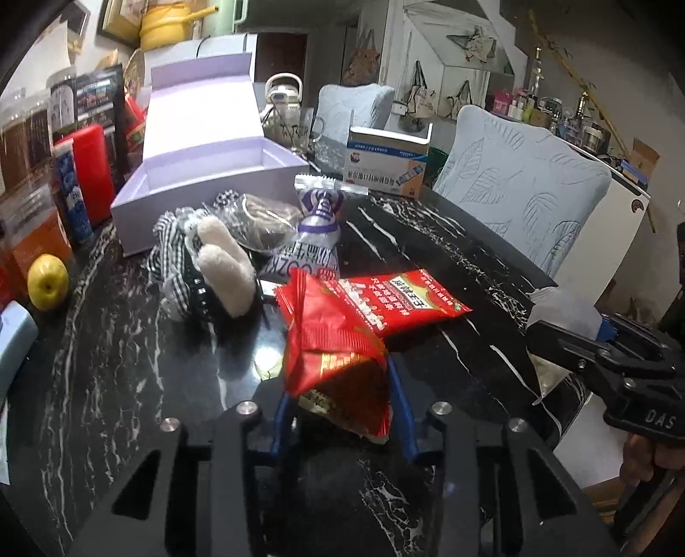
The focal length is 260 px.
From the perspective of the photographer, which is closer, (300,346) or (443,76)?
(300,346)

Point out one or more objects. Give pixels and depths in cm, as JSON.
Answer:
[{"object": "toy", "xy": [201, 262], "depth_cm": 12.5}, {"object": "red packet", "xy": [330, 347], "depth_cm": 9.2}, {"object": "table", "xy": [428, 240], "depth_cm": 27.5}, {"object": "box", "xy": [206, 172], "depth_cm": 38.0}]

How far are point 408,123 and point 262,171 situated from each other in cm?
215.1

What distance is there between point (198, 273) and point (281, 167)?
0.16 metres

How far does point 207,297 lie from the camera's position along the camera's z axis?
15.1 centimetres

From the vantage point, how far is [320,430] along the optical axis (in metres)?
0.12

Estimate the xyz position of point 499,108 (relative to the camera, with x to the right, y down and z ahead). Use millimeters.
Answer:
(1054, -1200, 1193)

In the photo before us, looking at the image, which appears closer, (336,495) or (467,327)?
(336,495)

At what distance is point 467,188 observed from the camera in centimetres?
57.4

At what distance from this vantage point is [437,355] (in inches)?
6.32

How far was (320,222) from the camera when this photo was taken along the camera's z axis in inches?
7.25

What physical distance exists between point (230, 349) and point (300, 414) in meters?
0.06

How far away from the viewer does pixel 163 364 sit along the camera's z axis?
0.13 meters

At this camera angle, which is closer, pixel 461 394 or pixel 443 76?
pixel 461 394

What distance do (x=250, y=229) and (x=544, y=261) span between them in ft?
1.82

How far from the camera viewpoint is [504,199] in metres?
0.50

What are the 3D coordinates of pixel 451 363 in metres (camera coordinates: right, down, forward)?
(0.072, 0.048, 0.156)

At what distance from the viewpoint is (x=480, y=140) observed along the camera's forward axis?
0.53 metres
